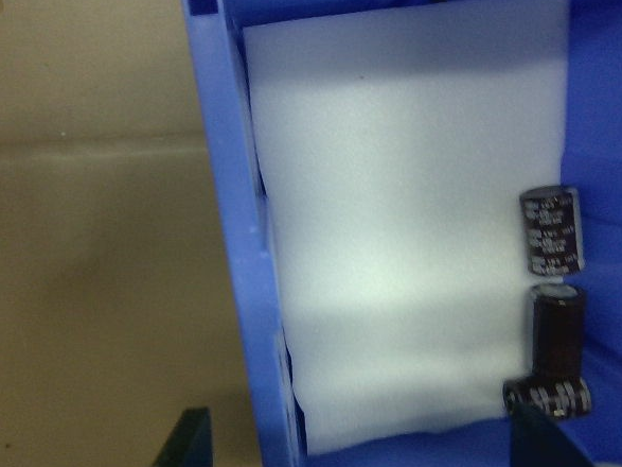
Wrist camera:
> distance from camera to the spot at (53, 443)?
31.9 centimeters.
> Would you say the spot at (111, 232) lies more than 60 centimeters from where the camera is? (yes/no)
No.
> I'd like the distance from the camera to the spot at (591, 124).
25.7 centimeters.
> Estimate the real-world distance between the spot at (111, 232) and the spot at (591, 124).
27.5 centimeters.
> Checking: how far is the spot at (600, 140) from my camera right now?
25.4 centimeters.
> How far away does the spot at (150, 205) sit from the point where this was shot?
28.9 centimeters.
